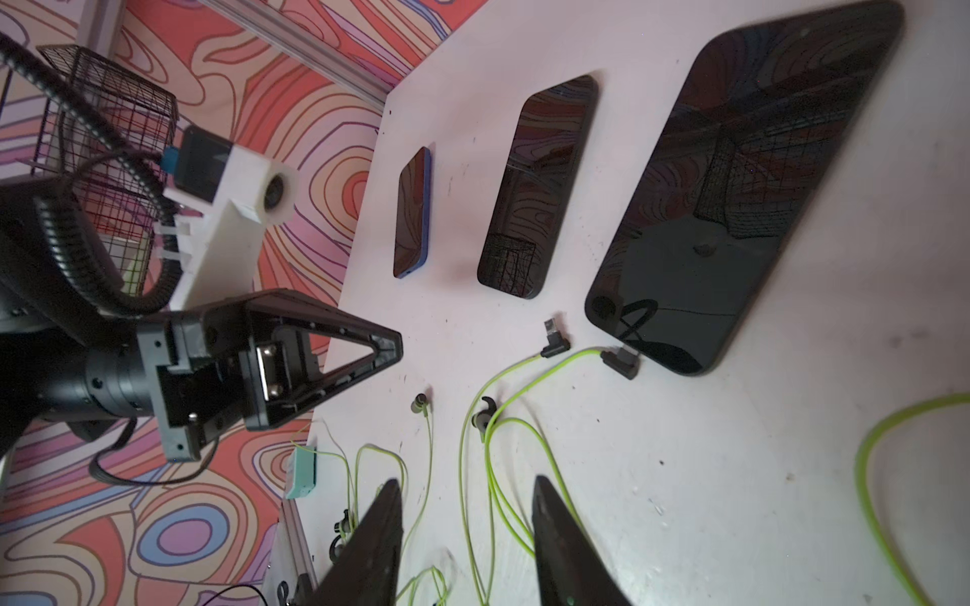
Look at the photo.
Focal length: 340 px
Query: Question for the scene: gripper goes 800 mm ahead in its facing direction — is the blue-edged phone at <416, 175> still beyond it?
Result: No
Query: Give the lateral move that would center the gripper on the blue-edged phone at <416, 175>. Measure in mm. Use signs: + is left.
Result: 71
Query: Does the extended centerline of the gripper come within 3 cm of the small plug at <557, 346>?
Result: No
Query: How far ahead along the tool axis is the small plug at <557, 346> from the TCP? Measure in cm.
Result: 12.0
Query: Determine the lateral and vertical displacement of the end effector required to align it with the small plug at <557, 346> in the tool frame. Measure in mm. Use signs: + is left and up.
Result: [-55, -32]
